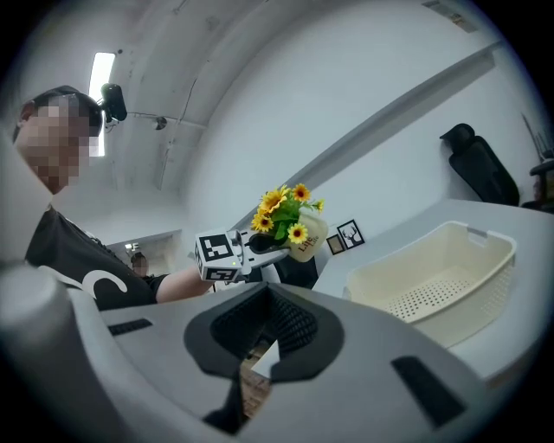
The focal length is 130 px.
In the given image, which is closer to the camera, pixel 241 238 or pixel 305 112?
pixel 241 238

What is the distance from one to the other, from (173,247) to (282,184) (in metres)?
3.96

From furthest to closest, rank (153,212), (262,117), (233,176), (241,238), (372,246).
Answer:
(153,212) > (233,176) > (262,117) > (372,246) > (241,238)

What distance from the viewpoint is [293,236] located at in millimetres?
247

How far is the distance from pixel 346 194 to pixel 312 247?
79.4 centimetres

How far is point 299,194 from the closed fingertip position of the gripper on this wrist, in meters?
0.18

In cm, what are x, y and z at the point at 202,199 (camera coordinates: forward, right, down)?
(184.1, -108.2, -32.0)

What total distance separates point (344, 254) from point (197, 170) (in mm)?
2235

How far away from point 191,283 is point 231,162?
1.39 m

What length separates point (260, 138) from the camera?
109.5 cm

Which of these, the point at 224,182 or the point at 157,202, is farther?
the point at 157,202

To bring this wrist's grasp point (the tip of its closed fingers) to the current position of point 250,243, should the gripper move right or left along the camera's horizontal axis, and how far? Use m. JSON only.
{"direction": "left", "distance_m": 0.046}

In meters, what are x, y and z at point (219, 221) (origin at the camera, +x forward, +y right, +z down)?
(1.661, -0.724, 0.009)

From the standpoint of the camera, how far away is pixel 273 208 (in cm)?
28.2

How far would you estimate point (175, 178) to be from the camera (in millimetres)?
2196

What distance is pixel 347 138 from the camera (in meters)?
0.76

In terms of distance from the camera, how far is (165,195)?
222.6 cm

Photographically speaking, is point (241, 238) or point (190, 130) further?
point (190, 130)

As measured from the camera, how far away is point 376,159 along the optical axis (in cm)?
73.7

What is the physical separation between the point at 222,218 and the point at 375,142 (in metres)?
1.74

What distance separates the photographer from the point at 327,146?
80.0 cm

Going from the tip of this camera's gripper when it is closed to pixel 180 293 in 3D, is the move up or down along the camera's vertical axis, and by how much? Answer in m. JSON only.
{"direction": "down", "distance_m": 0.129}

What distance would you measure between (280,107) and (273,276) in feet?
5.63

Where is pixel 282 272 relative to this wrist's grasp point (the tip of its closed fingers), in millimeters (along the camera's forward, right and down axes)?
(1097, 88, 443)

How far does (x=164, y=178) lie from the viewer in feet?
6.62

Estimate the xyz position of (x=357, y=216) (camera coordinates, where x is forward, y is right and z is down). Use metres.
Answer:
(0.884, 0.627, -0.027)

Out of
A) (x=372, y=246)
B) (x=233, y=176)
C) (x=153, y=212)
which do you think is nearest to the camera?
(x=372, y=246)
